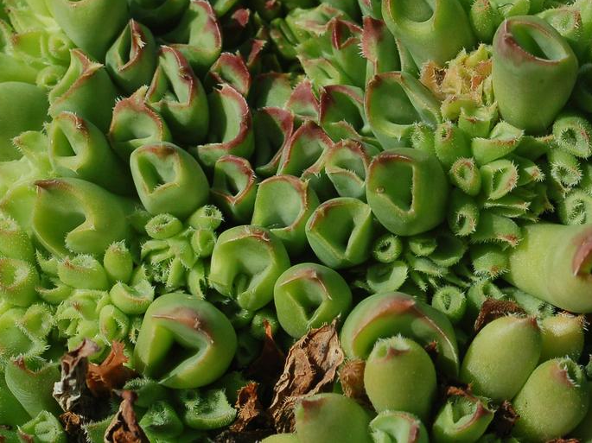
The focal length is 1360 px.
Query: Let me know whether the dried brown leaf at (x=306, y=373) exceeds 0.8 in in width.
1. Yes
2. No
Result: 2
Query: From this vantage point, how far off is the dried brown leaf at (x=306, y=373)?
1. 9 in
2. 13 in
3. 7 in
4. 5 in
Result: 1
